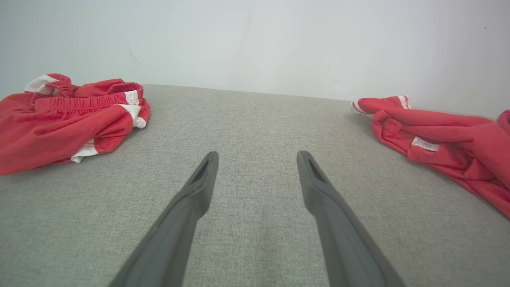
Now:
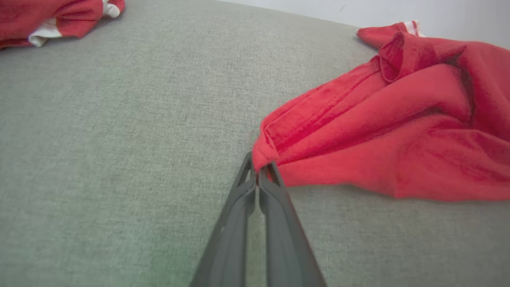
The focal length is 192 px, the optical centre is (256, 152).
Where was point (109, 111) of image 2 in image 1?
[135, 232]
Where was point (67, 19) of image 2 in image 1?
[104, 137]
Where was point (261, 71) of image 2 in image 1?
[266, 176]
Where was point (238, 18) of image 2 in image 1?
[244, 117]
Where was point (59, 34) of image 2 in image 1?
[96, 152]
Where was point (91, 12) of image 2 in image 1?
[123, 130]
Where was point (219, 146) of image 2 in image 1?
[229, 266]
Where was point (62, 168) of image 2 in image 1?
out of view
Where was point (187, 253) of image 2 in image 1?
out of view
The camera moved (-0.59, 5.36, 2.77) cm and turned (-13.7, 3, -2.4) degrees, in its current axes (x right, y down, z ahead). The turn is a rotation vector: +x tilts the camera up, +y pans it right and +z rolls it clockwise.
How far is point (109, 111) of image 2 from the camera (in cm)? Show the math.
Match in image 1: (135, 232)
Lens distortion: small
Corrected for the turn = (135, 232) rotated by (13.7, -3, 2.4) degrees = (127, 179)
Parallax in y = 179 − 111 = 68 px
Pixels from centre = 179 − 152 = 27 px
Depth = (focal length × move down − pixels from centre × move ahead) ÷ parallax = (192 × 5.36 − 27 × 2.77) ÷ 68 = (1029.12 − 74.79) ÷ 68 = 954.33 ÷ 68 = 14.0 cm
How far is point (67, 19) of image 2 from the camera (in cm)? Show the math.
Match in image 1: (104, 137)
Lens distortion: too large to triangulate
Depth ≈ 17.1 cm
